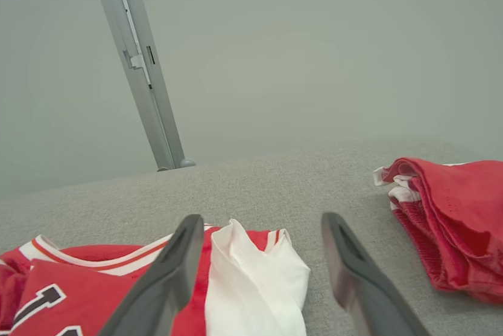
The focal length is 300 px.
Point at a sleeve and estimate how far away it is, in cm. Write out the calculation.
Position in the image: (259, 278)
Endpoints: (206, 318), (303, 320)
Apparent span = √((303 - 206)² + (320 - 318)²) = 97 px
Actual span ≈ 5.6 cm
Distance from the camera = focal length · actual span / apparent span = 300 · 5.6 / 97 = 17.3 cm
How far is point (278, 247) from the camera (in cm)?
21.9
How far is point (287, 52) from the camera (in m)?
0.631
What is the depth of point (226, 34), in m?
0.603
